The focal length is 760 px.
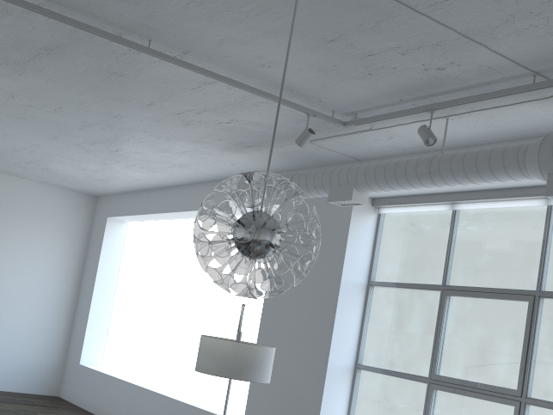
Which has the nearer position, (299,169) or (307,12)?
(307,12)

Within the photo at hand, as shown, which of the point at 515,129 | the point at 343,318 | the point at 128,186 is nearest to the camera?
the point at 515,129

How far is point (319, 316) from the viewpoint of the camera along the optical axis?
7011 mm

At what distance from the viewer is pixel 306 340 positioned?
7.08m

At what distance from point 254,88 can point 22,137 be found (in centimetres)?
420

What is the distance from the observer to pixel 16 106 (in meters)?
7.10

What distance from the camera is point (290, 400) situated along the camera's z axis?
7067 mm

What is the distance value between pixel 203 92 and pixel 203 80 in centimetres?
29

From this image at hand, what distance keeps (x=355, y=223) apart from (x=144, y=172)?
3.37 meters

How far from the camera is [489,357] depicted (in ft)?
55.1

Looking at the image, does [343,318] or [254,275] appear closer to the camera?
[254,275]

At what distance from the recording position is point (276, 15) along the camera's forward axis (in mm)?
4163

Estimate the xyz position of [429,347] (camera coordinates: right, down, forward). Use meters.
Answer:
(3.14, 2.88, 15.63)

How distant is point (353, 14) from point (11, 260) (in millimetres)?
8783

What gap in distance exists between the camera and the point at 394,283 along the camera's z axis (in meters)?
6.79

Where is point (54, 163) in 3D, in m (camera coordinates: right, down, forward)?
(-2.87, -0.57, 9.81)

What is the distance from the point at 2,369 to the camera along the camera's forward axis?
11.2 meters

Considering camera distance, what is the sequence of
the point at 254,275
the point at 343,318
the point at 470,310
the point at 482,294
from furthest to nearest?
1. the point at 470,310
2. the point at 343,318
3. the point at 482,294
4. the point at 254,275

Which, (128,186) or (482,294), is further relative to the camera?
(128,186)

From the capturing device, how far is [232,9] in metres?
4.18

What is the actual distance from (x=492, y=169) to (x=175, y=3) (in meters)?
2.21

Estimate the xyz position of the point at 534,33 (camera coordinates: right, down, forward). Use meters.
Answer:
(1.28, -0.86, 3.90)

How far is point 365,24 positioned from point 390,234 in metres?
12.5
